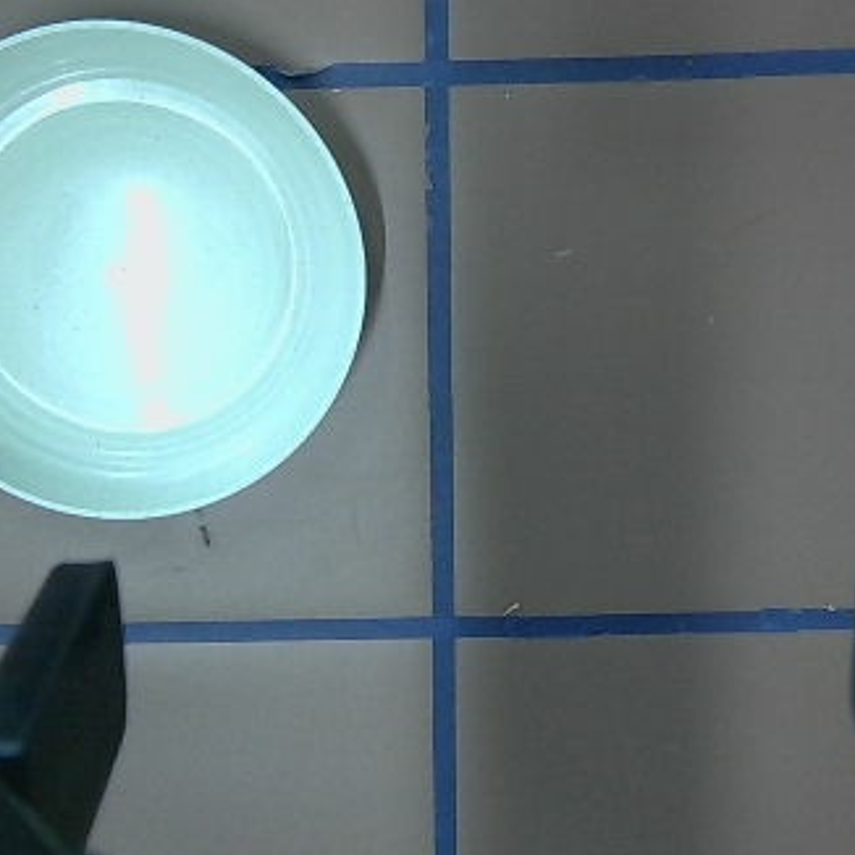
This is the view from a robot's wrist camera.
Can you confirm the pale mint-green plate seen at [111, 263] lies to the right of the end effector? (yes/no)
No
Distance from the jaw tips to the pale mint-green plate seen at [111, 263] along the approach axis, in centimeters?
That'd be 33.6 centimeters.
